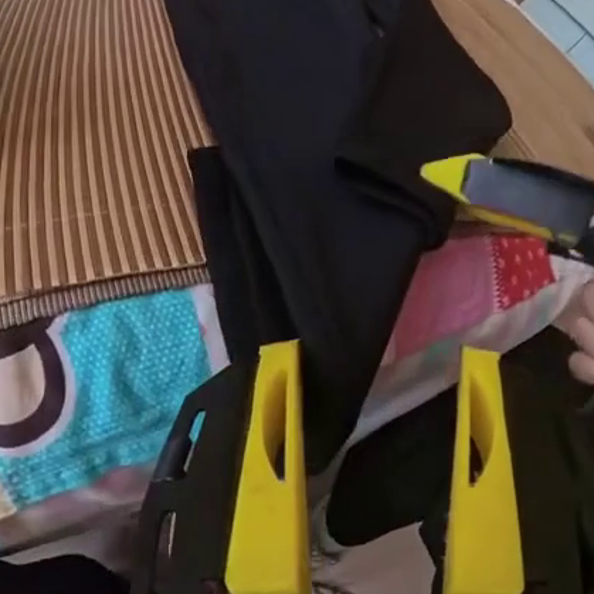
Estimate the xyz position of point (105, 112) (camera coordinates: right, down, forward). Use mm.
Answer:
(-159, -150, 298)

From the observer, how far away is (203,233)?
25.7cm

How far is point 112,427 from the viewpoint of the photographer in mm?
216

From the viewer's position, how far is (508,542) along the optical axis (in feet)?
0.186

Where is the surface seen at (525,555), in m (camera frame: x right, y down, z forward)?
(0.040, 0.046, 0.053)

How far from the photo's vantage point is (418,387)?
1.108 feet

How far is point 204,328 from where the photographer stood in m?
0.245

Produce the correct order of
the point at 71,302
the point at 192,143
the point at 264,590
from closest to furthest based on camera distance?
the point at 264,590, the point at 71,302, the point at 192,143

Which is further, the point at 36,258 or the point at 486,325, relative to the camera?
the point at 486,325

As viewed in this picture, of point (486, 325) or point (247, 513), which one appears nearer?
point (247, 513)

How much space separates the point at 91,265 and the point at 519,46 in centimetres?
116.3

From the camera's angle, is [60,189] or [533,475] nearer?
[533,475]

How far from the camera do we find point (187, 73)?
33.3 centimetres

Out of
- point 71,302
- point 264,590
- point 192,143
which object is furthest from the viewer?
point 192,143

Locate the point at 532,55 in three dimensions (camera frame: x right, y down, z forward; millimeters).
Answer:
(596, -693, 874)

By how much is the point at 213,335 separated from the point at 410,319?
0.155m

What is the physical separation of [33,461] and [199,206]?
0.186m

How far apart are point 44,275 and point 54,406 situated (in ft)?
0.239

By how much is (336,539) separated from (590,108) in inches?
51.23

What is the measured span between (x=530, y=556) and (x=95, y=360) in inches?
8.83

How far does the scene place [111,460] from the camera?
21.9cm

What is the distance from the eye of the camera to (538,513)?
0.060 meters

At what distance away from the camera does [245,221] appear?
0.260 meters
